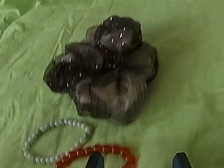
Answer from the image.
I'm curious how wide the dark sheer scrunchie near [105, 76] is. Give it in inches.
approx. 3.1 inches
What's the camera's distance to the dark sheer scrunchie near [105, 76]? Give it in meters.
approx. 0.166 meters
